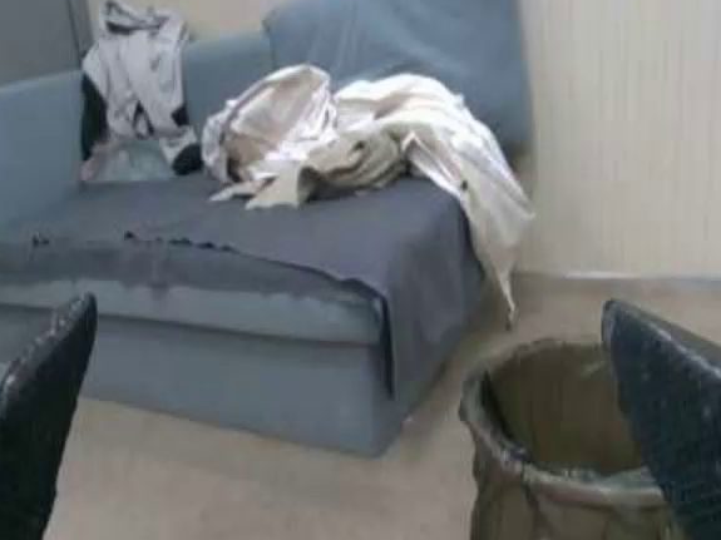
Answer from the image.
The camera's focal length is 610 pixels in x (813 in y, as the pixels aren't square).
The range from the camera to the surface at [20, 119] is 6 ft.
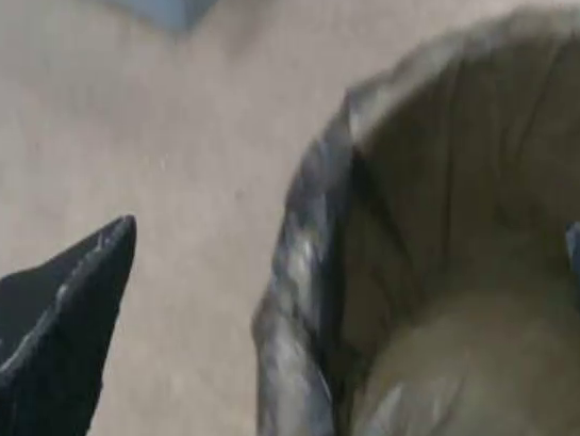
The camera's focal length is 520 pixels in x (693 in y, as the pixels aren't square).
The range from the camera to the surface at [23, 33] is 2 ft.
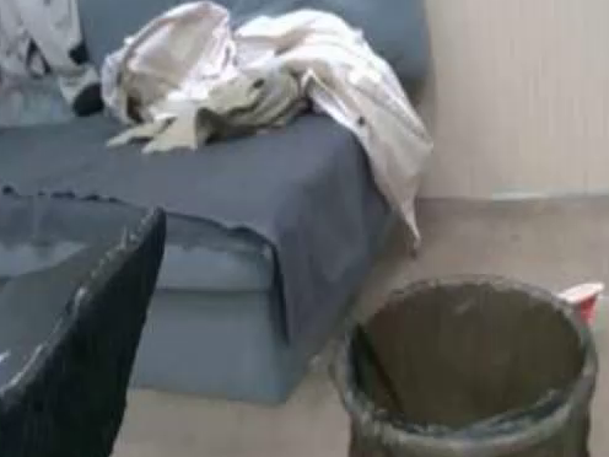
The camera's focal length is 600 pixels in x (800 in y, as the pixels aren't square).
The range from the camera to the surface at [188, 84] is 5 ft.
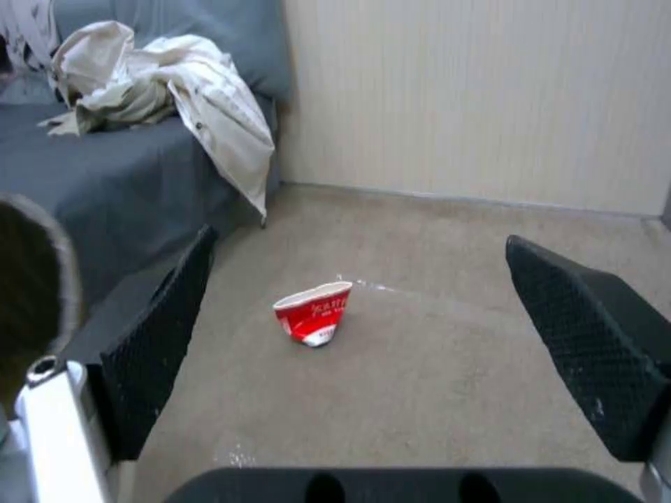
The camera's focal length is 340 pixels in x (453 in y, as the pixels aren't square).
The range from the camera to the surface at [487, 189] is 3 ft.
